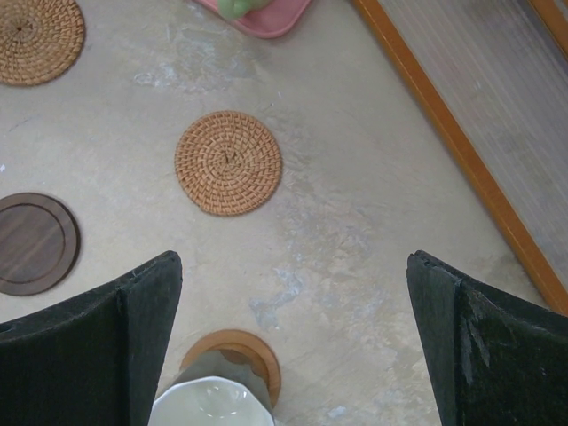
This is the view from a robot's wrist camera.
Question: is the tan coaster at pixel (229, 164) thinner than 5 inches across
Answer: yes

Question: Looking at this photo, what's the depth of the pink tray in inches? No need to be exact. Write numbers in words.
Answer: fifteen inches

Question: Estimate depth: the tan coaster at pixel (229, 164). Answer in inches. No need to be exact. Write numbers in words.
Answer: fourteen inches

